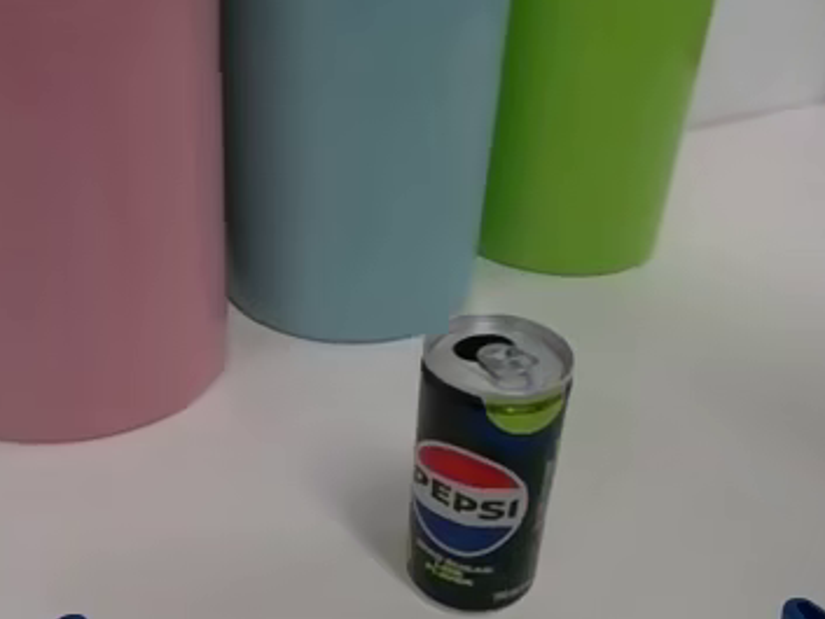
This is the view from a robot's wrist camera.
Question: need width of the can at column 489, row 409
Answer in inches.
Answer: ~2in

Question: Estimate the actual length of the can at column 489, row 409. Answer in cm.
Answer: ~11cm

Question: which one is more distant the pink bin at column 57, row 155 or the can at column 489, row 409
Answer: the pink bin

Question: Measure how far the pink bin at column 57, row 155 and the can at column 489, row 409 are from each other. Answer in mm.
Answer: ~193mm

